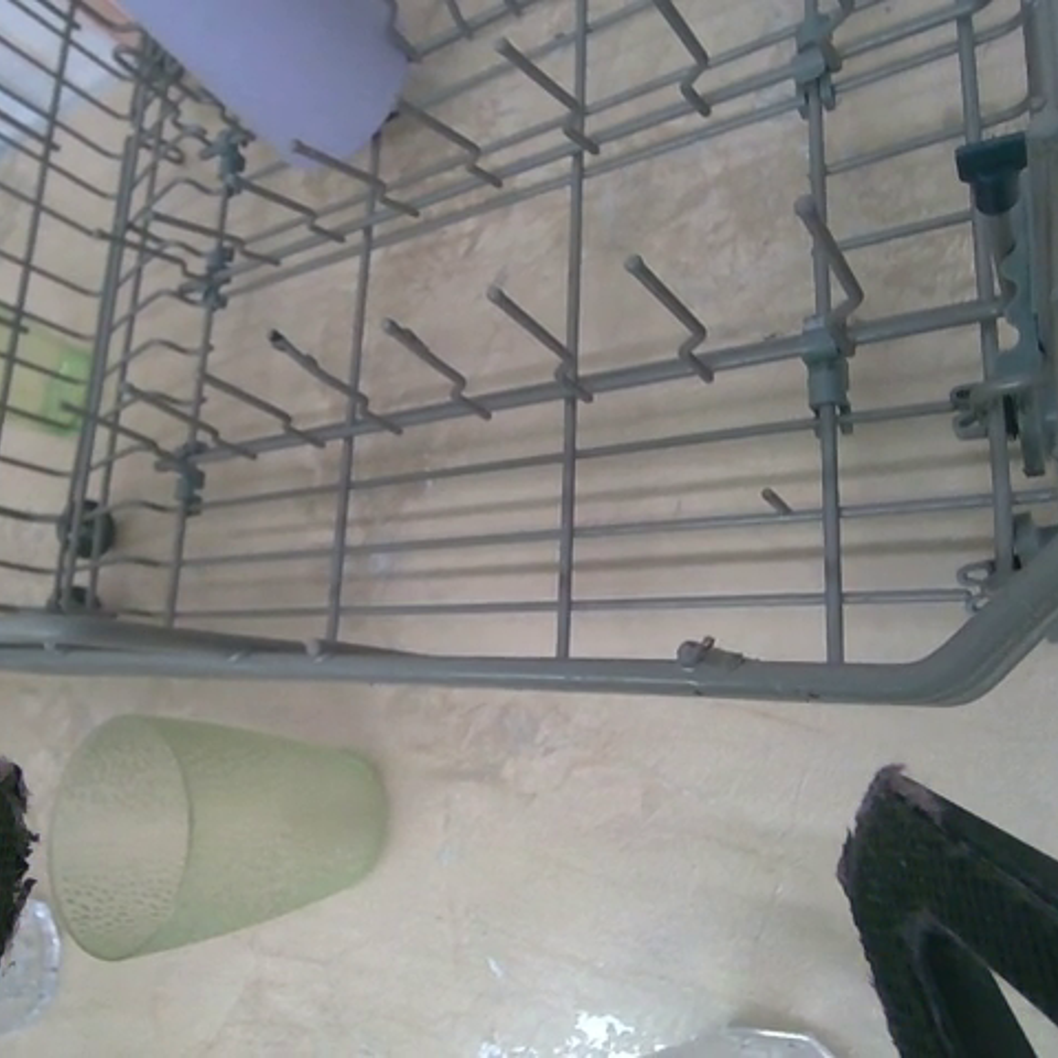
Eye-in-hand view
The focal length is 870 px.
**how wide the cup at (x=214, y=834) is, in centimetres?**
7.0 centimetres

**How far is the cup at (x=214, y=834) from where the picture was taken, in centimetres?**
28.0 centimetres

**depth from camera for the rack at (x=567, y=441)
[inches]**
12.7 inches

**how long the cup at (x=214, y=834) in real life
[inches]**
5.2 inches

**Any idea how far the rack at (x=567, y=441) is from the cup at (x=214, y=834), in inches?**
7.2 inches

